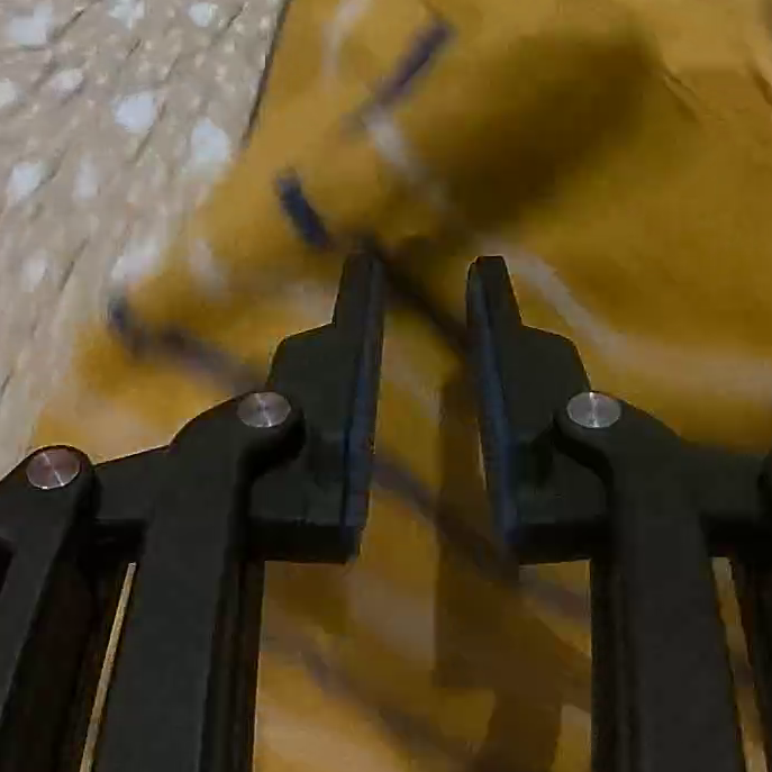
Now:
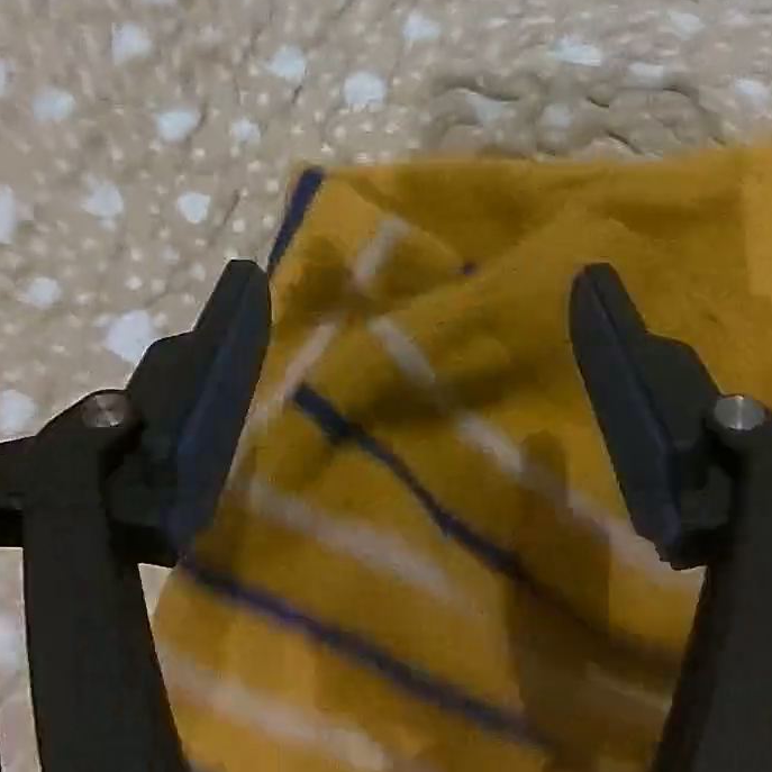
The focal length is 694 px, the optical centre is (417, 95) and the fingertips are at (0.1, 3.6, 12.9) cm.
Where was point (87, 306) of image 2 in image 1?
[103, 88]
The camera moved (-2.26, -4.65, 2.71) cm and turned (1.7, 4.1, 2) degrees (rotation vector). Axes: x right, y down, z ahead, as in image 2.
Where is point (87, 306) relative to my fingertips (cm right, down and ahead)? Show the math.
Same point in image 1: (103, 88)
Lens distortion: too large to triangulate
Depth ≈ 15.9 cm
Right of the camera ≈ -8.6 cm
Down from the camera ≈ 5.4 cm
From the fingertips = (right, down, depth) − fingertips = (-8.6, 5.4, 15.9) − (0.1, 3.6, 12.9) = (-8.7, 1.8, 3.0) cm
Would the fingertips close on that exact spot? no
